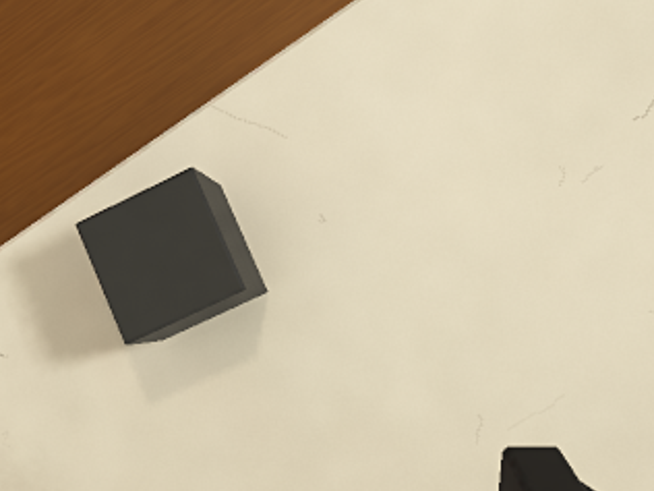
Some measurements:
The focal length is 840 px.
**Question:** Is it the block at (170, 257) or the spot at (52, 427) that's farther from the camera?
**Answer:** the spot at (52, 427)

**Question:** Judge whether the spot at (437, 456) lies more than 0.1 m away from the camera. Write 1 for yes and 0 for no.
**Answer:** 1

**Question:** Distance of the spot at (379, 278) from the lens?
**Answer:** approx. 25.0 cm

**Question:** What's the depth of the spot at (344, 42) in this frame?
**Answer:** approx. 25.6 cm

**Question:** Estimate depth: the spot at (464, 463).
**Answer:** approx. 24.4 cm

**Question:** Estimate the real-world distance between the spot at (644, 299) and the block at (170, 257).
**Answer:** approx. 13.2 cm

